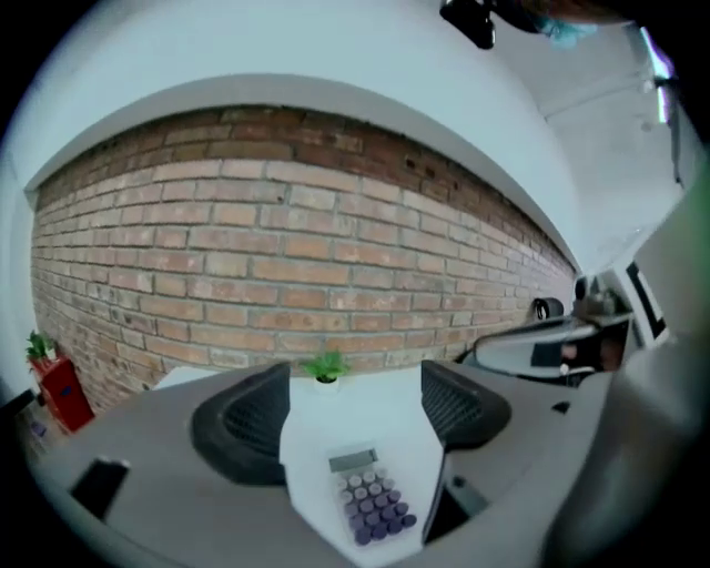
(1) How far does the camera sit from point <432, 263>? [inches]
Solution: About 18.7 in.
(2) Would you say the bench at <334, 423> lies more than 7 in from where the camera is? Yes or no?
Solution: Yes.
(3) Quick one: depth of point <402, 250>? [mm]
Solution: About 445 mm.
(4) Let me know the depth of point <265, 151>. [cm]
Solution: About 31.5 cm.
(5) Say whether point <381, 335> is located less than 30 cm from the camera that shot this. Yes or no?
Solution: No.
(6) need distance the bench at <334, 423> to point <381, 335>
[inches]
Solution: About 9.7 in.
